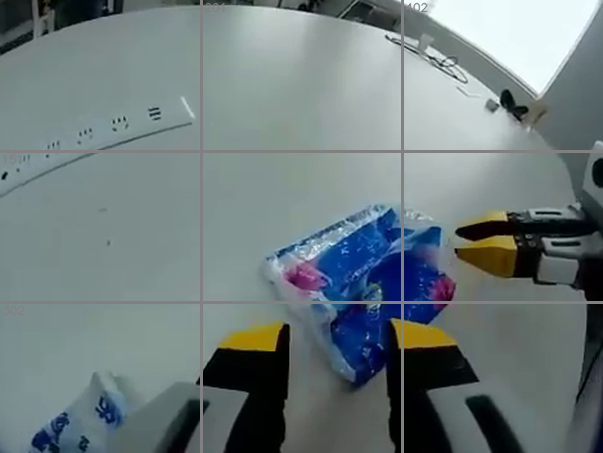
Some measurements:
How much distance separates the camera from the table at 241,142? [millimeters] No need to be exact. 253mm
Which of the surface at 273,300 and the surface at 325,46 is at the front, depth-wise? The surface at 273,300
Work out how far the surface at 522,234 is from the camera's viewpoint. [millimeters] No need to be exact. 159mm
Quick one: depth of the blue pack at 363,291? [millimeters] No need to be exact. 164mm
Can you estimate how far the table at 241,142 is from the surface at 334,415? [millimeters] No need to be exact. 242mm
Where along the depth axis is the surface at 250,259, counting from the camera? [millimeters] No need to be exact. 187mm
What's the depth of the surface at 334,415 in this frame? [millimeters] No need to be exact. 137mm
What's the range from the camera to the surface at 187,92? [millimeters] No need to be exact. 279mm
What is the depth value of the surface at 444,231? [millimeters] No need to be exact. 260mm
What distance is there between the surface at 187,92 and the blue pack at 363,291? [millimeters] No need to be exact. 293mm
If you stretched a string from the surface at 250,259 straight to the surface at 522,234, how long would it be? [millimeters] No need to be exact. 209mm
